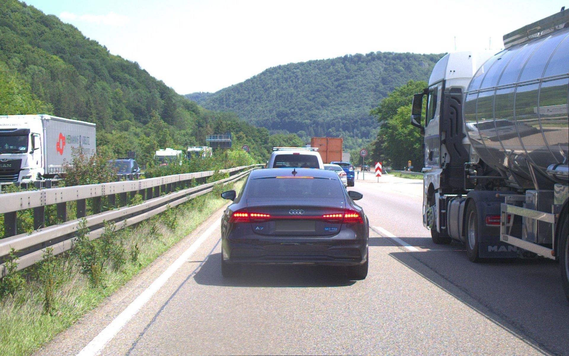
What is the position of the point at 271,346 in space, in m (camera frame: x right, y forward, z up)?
(-0.10, 8.41, -1.42)

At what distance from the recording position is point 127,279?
1243 cm

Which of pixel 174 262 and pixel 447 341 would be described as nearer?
pixel 447 341

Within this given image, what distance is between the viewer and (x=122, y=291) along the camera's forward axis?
1169 cm

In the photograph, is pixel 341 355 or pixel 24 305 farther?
pixel 24 305

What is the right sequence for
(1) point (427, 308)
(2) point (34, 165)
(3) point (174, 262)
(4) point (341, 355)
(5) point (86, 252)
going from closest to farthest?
(4) point (341, 355) < (1) point (427, 308) < (5) point (86, 252) < (3) point (174, 262) < (2) point (34, 165)

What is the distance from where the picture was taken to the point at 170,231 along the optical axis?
61.0ft

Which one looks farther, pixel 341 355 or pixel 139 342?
pixel 139 342

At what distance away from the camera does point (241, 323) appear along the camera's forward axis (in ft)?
31.8

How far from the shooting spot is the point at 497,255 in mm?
14459

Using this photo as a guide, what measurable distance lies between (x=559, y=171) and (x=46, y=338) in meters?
7.34

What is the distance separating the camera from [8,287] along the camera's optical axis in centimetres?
961

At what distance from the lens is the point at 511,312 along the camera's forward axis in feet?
34.1

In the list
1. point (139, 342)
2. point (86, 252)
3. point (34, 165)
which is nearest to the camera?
point (139, 342)

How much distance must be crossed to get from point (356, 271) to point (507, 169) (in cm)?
541

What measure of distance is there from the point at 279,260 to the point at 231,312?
1533 mm

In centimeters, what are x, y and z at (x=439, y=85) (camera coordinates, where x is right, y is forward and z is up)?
(303, 1956, 169)

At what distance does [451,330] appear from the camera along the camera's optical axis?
921 cm

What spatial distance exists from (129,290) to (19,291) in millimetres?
2871

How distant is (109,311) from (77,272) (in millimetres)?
732

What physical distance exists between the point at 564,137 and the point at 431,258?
15.6ft

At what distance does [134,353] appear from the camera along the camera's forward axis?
8.14 meters

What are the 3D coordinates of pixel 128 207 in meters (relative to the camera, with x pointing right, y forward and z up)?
(-2.74, 18.10, -0.59)
